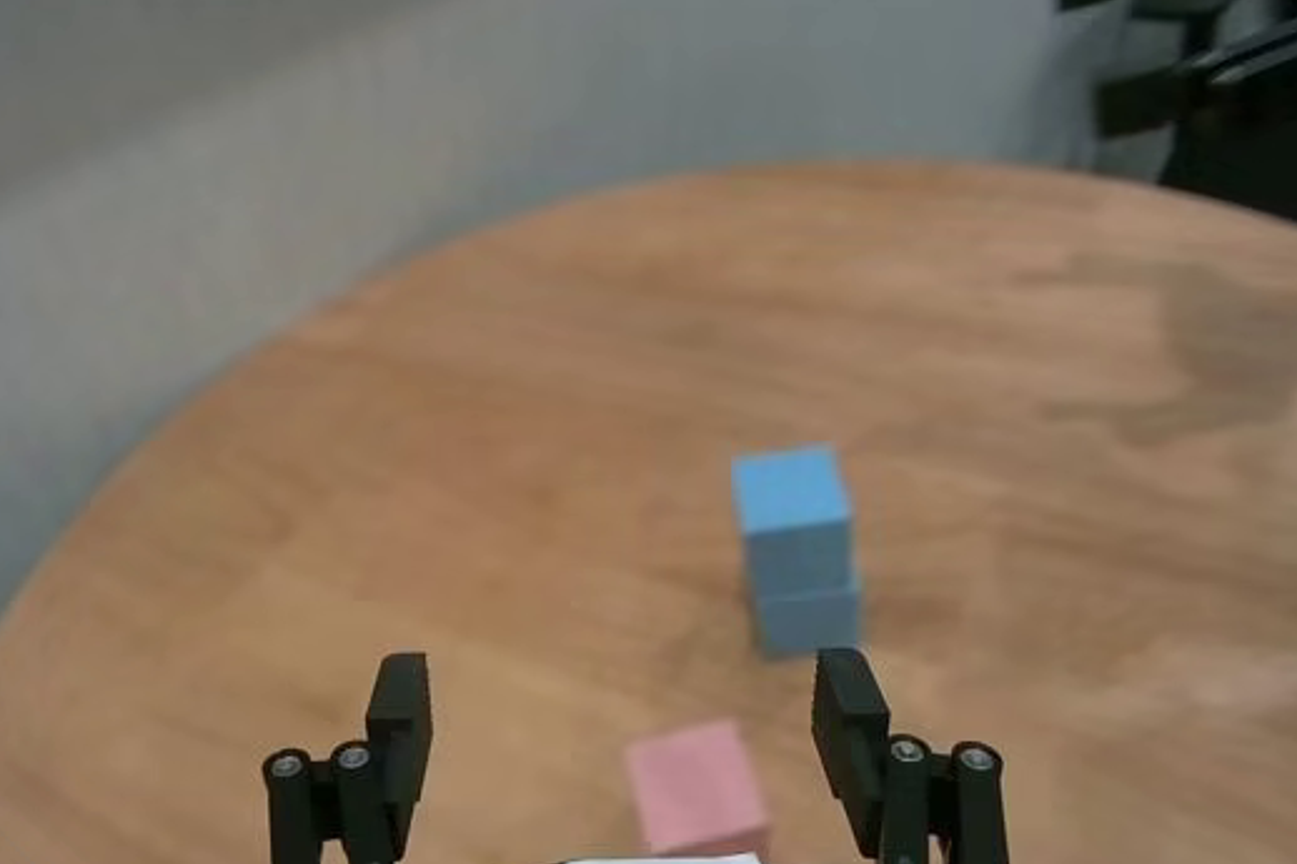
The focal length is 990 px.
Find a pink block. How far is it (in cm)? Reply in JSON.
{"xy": [697, 787], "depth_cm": 24.5}
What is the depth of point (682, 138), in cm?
67.2
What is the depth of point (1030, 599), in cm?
30.4
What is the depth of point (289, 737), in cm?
31.2
